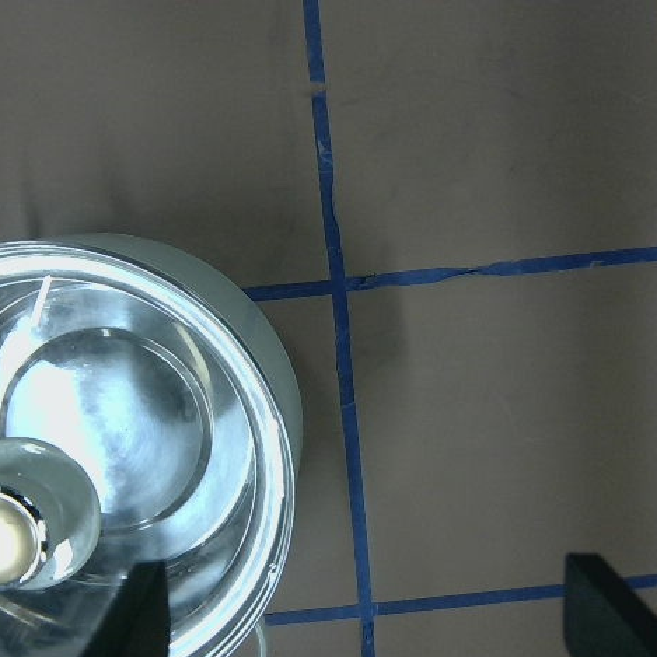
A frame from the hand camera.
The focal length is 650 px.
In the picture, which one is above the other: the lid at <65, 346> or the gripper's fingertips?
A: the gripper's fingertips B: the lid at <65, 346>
B
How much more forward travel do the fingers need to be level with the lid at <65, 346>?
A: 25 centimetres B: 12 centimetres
A
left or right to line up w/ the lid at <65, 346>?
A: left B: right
A
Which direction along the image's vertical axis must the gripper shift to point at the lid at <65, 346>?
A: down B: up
B
